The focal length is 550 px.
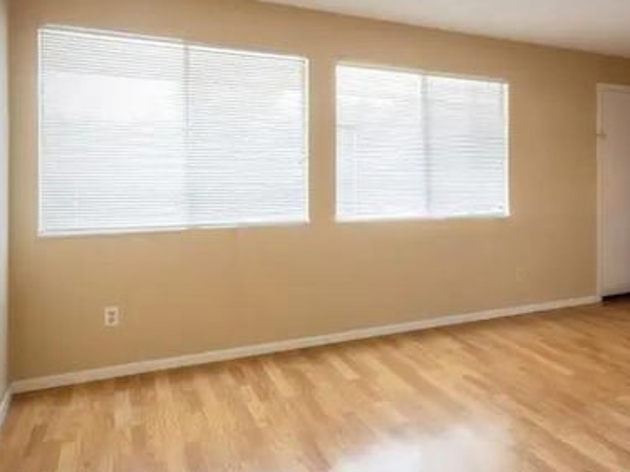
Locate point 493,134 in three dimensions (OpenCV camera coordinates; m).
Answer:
(1.56, -0.88, 4.67)

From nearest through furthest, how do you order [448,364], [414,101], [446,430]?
1. [446,430]
2. [448,364]
3. [414,101]

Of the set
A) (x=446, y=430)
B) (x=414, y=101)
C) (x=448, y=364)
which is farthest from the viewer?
(x=414, y=101)

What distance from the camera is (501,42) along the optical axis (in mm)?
4608

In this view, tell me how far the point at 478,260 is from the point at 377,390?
76.1 inches

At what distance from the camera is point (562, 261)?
4.95 metres

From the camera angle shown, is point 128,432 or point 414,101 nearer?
point 128,432

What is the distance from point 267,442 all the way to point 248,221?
5.64 ft

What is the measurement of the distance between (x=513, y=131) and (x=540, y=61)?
0.70m

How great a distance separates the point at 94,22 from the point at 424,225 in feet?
8.57

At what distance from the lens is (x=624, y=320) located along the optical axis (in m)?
4.40

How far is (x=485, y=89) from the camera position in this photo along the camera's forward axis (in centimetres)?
462

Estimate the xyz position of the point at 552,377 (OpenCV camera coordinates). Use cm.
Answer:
(145, 87, 319)

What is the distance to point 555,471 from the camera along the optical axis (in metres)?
2.11

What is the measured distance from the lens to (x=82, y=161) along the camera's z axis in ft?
11.6

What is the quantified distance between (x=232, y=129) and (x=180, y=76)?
0.45 m

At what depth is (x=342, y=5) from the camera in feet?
12.7

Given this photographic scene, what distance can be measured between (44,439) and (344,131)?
266 cm

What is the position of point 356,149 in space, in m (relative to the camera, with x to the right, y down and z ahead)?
(0.32, -0.65, 4.19)

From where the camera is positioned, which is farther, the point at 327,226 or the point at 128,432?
the point at 327,226

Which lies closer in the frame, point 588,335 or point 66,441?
point 66,441

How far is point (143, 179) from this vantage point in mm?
3666

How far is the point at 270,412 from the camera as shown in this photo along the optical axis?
9.56 ft
